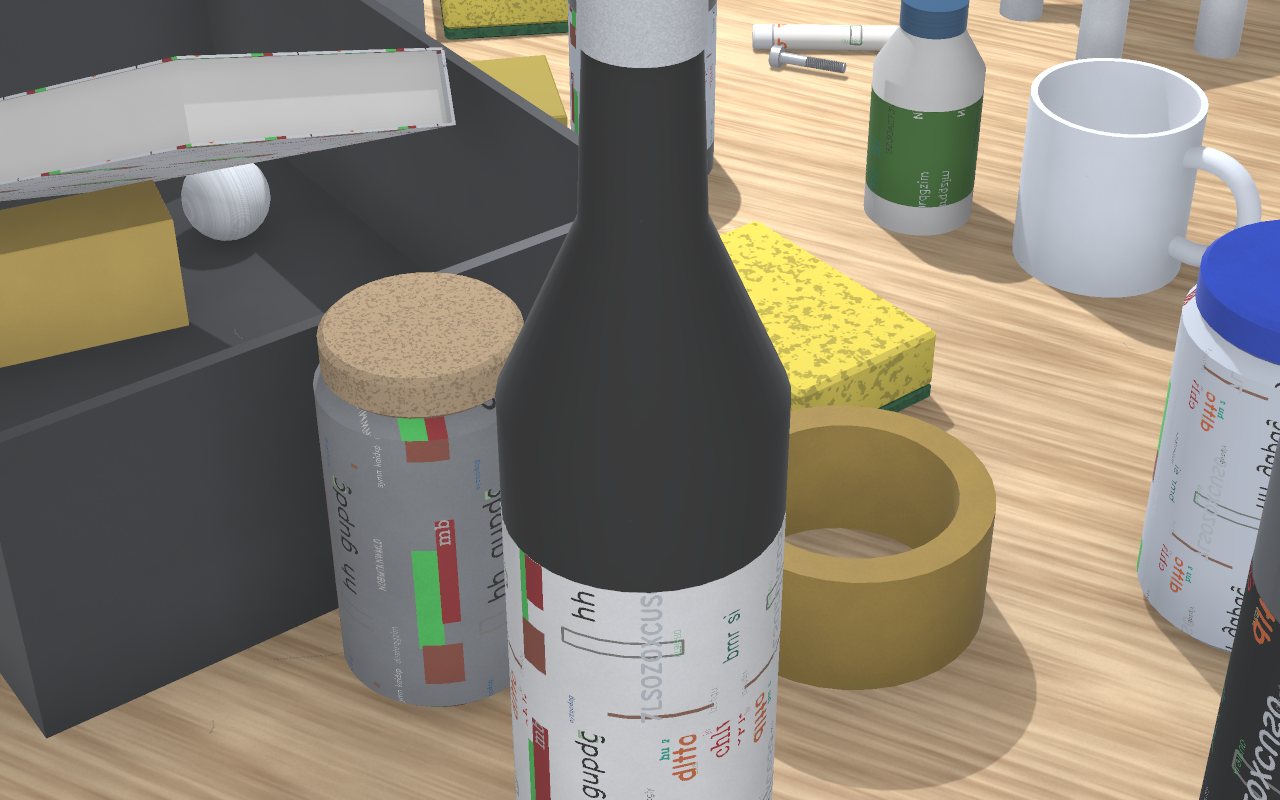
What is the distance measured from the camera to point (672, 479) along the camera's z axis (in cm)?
49.8

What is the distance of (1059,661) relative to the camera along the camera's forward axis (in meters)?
0.72

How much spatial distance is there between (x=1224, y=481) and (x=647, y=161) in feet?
0.96

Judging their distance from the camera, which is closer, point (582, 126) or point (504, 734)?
point (582, 126)

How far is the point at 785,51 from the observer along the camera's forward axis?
111.3 centimetres

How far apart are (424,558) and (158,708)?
119mm

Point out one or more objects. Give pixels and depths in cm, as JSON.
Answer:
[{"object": "marker", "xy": [822, 36], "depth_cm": 110.5}]

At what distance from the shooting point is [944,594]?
693 millimetres

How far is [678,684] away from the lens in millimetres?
537

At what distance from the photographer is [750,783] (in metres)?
0.58

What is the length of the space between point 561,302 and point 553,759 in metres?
0.14

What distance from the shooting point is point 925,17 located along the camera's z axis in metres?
0.90

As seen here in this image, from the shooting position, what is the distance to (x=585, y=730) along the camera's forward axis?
550 millimetres

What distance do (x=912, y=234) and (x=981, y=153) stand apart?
0.09 metres

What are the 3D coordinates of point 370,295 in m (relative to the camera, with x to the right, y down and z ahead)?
(-0.086, -0.033, 0.657)

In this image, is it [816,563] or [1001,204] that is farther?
[1001,204]

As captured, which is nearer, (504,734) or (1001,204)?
(504,734)

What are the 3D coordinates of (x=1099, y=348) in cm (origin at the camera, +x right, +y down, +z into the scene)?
(19.6, -2.2, 87.7)
